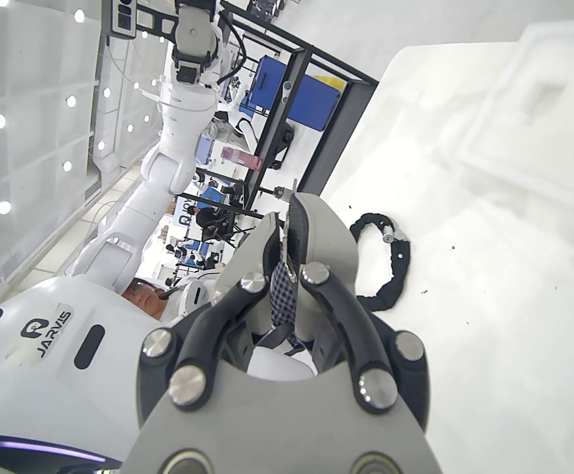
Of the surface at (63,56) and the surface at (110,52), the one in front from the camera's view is the surface at (63,56).
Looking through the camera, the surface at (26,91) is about 9.6 feet away.
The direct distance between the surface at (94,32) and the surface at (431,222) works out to 18.3 feet.
